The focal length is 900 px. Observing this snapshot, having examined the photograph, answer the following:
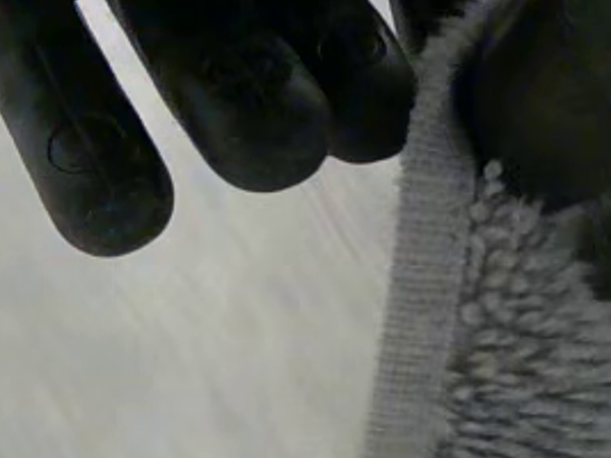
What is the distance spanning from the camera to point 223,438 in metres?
0.482

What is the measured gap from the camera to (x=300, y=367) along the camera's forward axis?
1.583ft

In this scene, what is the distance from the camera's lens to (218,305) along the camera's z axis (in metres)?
0.491

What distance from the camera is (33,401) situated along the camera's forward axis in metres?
0.494

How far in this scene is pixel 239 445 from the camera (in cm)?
48.1

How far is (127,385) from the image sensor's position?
19.30 inches
